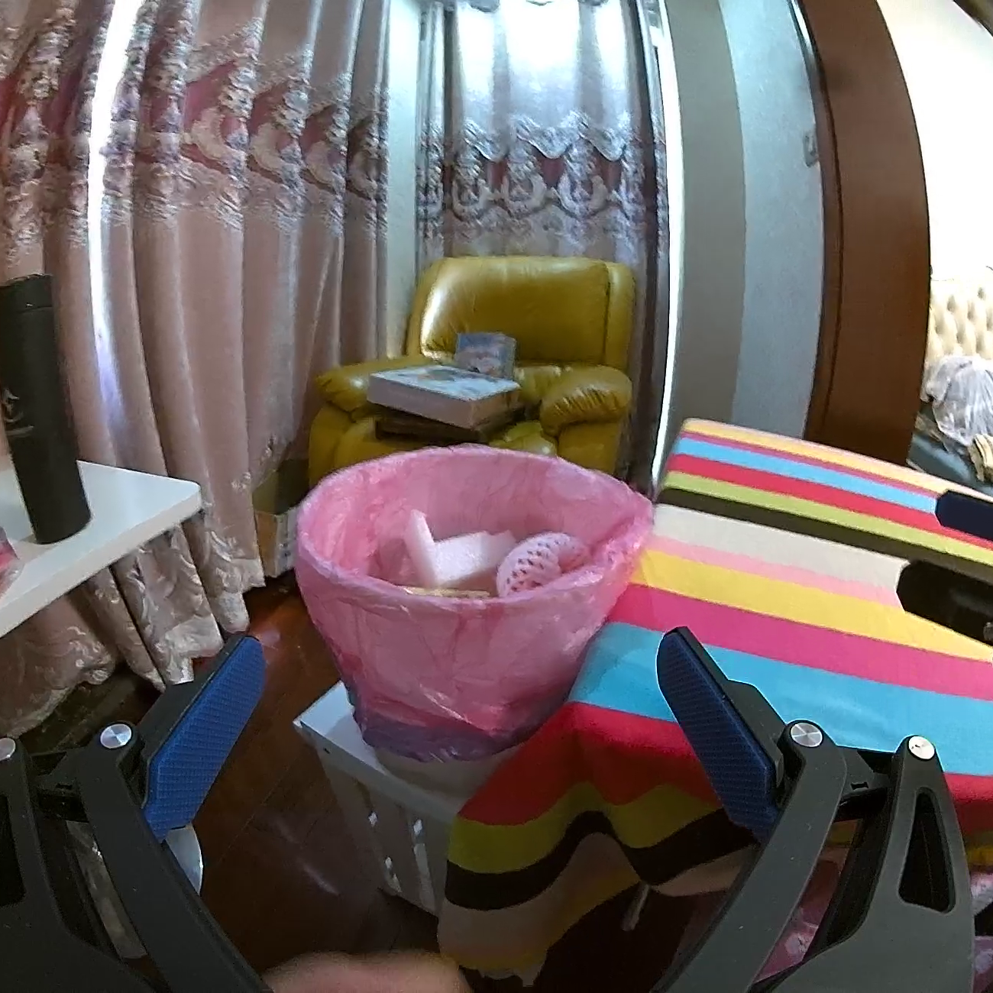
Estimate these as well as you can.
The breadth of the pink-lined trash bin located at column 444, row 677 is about 17.2 cm.
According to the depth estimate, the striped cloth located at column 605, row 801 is 19.9 cm from the camera.
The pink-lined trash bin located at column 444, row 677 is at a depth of 22.5 cm.
